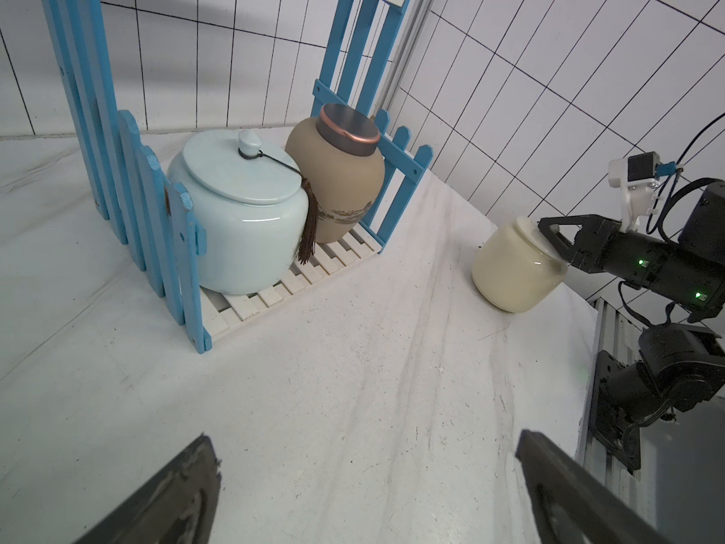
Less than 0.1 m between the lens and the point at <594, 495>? Yes
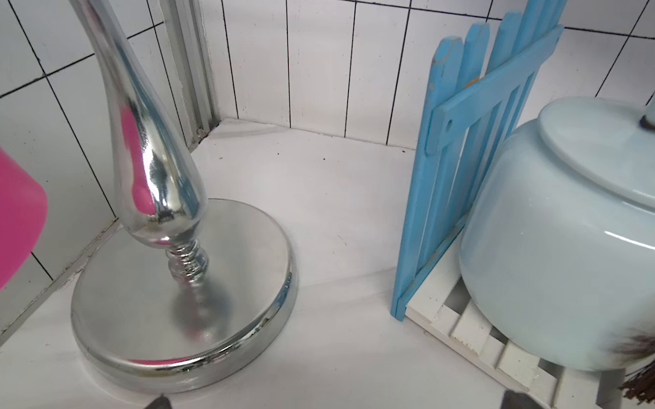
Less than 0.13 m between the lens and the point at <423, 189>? No
